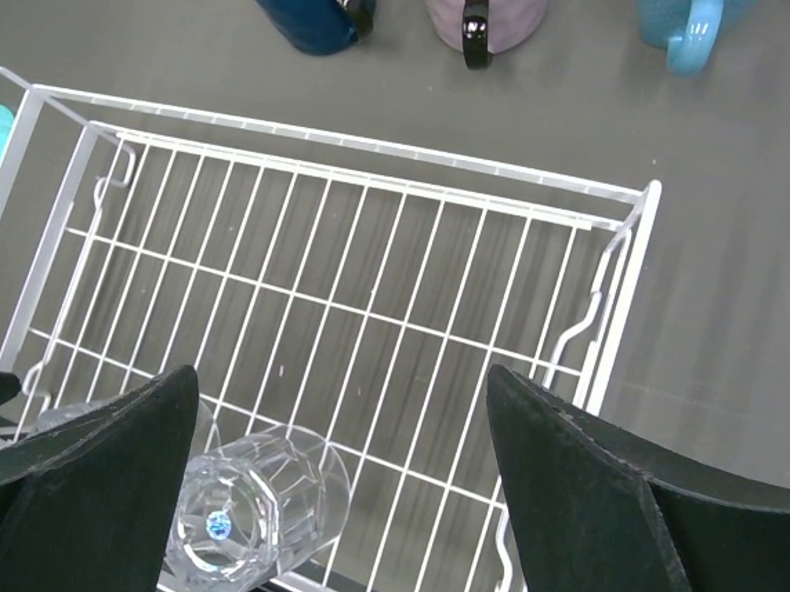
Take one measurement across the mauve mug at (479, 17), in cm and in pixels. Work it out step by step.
Physical size ≈ 7.7 cm
Edges: (431, 17), (542, 17)
Size in the image = 542 − 431 = 111 px
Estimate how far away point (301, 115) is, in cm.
43.0
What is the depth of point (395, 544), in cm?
35.8
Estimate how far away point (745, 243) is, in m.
0.328
